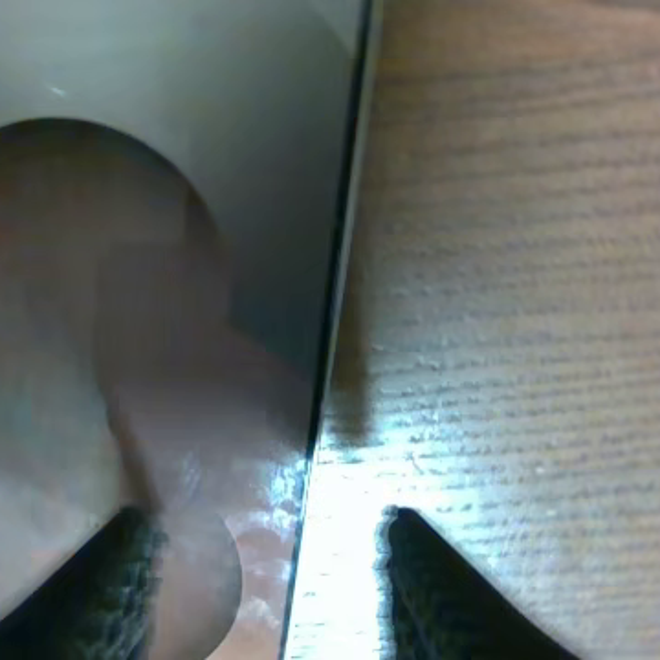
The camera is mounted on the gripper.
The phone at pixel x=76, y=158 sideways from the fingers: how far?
0.028 m to the left
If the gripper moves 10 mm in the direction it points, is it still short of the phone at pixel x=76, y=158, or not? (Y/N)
Y
